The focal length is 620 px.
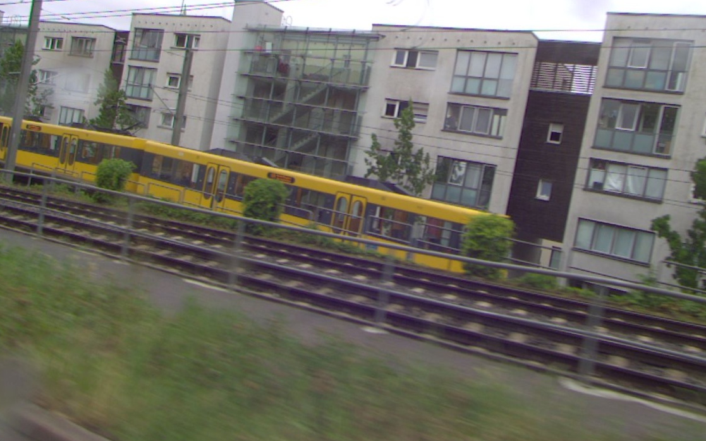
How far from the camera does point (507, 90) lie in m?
30.6

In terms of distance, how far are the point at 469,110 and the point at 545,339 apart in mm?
24625

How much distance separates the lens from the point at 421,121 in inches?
1307

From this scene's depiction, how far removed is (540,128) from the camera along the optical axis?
101 ft

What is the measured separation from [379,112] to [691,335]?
25554mm

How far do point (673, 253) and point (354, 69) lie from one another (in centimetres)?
2262

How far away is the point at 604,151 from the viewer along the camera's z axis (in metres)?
27.9

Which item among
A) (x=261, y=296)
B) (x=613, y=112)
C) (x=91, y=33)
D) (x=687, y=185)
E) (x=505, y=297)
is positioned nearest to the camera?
(x=261, y=296)

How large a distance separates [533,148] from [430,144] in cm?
527

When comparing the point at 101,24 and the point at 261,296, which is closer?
the point at 261,296

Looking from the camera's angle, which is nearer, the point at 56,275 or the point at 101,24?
the point at 56,275

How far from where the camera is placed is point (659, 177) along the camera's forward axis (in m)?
26.8

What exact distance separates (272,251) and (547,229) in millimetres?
20063

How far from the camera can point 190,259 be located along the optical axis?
1194cm

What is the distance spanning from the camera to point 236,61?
39.5m

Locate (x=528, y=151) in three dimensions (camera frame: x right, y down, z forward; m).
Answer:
(8.85, -3.31, 31.02)

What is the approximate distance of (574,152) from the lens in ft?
97.6

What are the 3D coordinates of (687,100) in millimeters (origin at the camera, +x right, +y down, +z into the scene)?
(14330, -4923, 26129)

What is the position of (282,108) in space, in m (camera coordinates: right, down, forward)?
(-4.65, -7.23, 41.71)

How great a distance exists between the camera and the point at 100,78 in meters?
48.9

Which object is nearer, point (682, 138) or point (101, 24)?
point (682, 138)

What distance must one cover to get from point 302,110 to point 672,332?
30474 millimetres

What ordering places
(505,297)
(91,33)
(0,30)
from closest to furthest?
1. (505,297)
2. (91,33)
3. (0,30)
